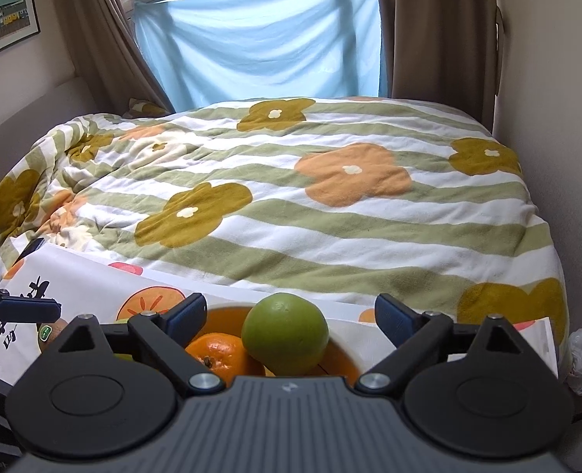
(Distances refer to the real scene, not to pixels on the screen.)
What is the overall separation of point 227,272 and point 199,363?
0.46m

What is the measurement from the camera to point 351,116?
0.89 metres

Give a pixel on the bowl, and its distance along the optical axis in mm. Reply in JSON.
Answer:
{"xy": [340, 363], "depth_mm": 173}

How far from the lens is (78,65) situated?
3.802 feet

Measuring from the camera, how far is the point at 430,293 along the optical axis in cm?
42.3

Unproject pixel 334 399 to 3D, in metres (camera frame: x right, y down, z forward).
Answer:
(0.009, 0.034, 0.053)

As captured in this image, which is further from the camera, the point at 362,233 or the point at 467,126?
the point at 467,126

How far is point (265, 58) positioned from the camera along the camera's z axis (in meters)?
1.23

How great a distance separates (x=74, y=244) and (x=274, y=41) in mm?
1211

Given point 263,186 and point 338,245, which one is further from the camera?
point 263,186

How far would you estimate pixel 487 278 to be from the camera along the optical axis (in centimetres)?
41.3

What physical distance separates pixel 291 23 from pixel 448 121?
84.7 centimetres

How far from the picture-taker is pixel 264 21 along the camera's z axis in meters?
1.10

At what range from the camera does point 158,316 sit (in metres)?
0.09

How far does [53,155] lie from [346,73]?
134.5cm

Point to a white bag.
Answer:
[581, 354]

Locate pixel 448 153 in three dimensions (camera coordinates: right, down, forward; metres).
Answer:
(0.439, -0.227, 0.698)

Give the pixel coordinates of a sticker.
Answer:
(45,333)

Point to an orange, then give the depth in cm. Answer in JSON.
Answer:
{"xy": [222, 357], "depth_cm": 16.5}

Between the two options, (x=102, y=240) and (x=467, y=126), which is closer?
(x=102, y=240)

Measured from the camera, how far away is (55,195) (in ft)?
2.65
